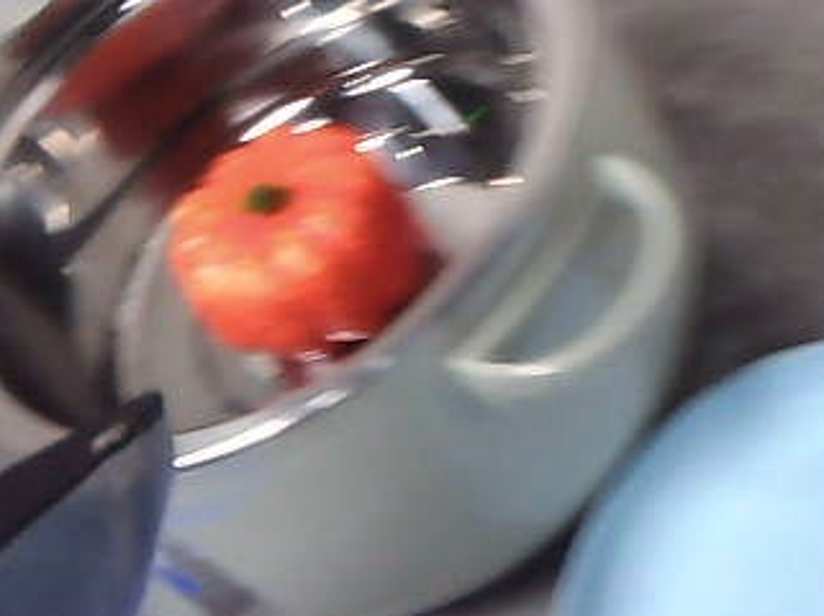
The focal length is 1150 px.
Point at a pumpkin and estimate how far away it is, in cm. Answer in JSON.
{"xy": [293, 237], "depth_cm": 35.8}
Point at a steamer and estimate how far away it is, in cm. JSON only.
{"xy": [412, 463], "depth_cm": 30.4}
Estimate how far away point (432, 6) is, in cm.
41.3
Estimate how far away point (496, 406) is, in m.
0.31
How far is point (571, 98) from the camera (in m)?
0.31
